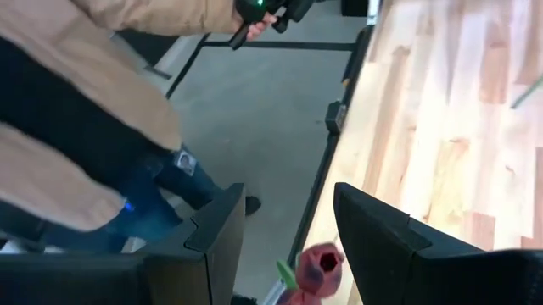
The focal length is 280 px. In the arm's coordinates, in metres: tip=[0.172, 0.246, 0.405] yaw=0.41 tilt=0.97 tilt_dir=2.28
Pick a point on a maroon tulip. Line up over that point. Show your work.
Maroon tulip: pixel (321, 258)
Spot straight below the gripper: (380, 288)
Gap right in the picture ≈ -0.017 m
Gap up in the picture ≈ -0.005 m, ignoring height (the point only appears above the landing spot because of the viewpoint)
Picture right, in the arm's axes = (cos(yaw), sin(yaw)) = (cos(0.41), sin(0.41)) = (0.917, 0.399)
Picture up, in the arm's axes = (-sin(yaw), cos(yaw)) = (-0.399, 0.917)
Move = gap right × picture right + gap up × picture up = -0.017 × (0.917, 0.399) + (-0.005) × (-0.399, 0.917) = (-0.014, -0.011) m
Goal = tip + move = (0.172, 0.246) + (-0.014, -0.011) = (0.158, 0.235) m
Length of the move = √((-0.014)² + (-0.011)²) = 0.018 m
Lined up before the move (within 0.02 m)? 0.018 < 0.02, so yes
